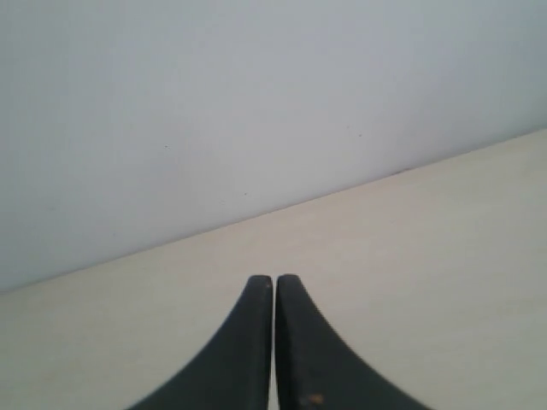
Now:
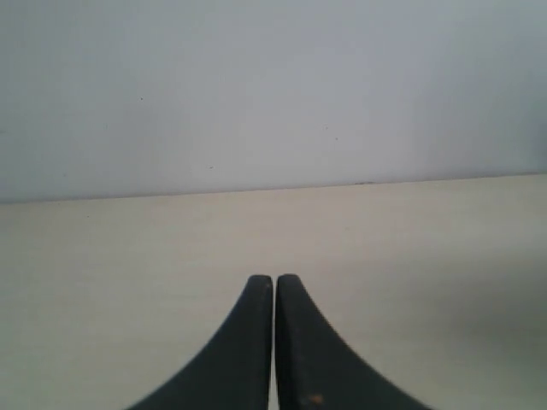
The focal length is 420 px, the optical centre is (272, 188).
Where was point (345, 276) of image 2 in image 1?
[400, 271]
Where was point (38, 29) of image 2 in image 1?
[61, 108]
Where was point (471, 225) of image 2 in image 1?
[521, 188]
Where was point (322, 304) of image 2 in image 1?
[382, 305]
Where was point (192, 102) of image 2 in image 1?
[213, 137]
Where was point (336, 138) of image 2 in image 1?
[360, 135]
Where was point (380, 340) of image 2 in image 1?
[449, 329]
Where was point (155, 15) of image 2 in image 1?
[160, 67]
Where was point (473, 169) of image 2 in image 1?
[511, 130]
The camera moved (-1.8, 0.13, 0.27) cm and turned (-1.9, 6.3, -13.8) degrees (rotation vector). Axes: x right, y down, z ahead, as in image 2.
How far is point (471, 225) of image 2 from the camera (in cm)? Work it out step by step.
Match in image 1: (521, 188)
Lens distortion: small
Without the rotation = (521, 188) rotated by (1.9, -6.3, 13.8) degrees = (457, 225)
Shift in x = 457 - 471 = -14 px
Pixels from centre = 457 - 272 = 185 px
Depth = (focal length * move right - pixels from centre * move ahead) / shift = (420 * (-1.8) - 185 * 0.27) / (-14) = (-756 - 49.95) / (-14) = -805.95 / (-14) = 57.6 cm
